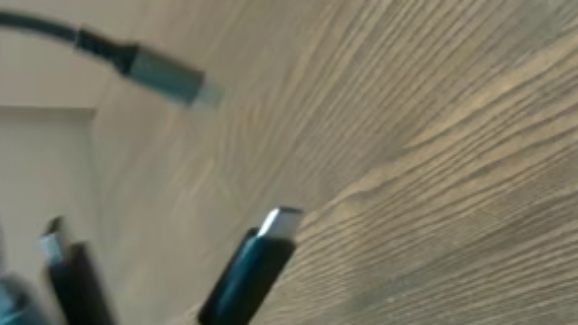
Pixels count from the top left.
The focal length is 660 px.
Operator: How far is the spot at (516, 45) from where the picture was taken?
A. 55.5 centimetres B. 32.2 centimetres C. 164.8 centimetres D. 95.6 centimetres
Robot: B. 32.2 centimetres
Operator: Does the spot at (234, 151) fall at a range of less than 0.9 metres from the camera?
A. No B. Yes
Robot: B. Yes
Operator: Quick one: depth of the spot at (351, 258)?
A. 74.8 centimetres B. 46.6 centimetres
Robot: B. 46.6 centimetres
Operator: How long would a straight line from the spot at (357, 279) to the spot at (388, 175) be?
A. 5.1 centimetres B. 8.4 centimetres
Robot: B. 8.4 centimetres
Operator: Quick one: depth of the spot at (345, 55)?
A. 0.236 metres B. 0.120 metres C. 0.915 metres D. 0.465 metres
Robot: D. 0.465 metres
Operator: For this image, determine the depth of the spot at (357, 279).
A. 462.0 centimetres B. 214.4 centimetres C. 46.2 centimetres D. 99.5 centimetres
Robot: C. 46.2 centimetres
